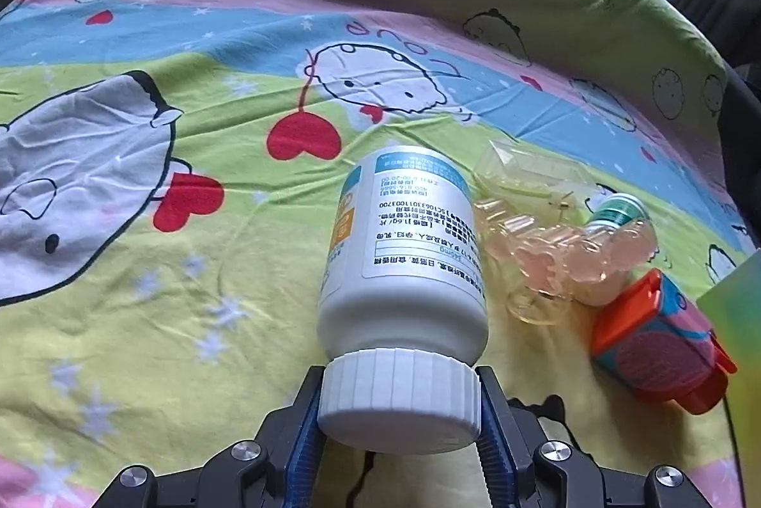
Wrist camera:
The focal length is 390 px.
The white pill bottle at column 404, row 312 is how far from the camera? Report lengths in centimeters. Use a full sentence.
The white pill bottle at column 404, row 312 sits 9.7 cm from the camera.
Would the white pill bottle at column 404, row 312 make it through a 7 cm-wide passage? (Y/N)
Y
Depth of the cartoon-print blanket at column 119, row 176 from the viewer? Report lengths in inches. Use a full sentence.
Along the camera's viewing axis, the cartoon-print blanket at column 119, row 176 is 5.8 in out.
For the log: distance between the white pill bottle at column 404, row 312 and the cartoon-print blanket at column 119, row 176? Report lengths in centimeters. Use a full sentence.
The real-world distance between the white pill bottle at column 404, row 312 and the cartoon-print blanket at column 119, row 176 is approximately 15.2 cm.
